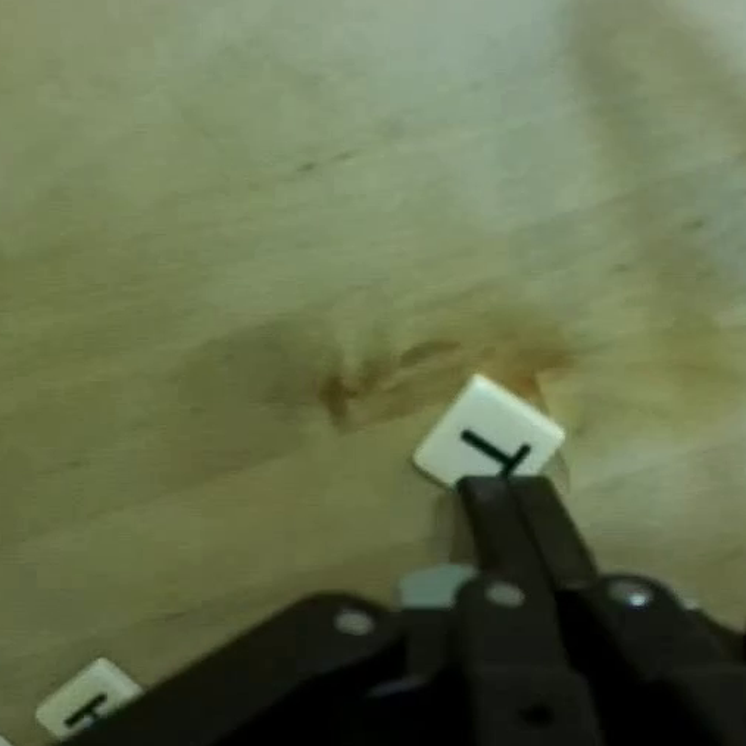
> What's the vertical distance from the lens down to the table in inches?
It's 6.6 inches up.
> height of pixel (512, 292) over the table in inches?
It's 0.0 inches up.
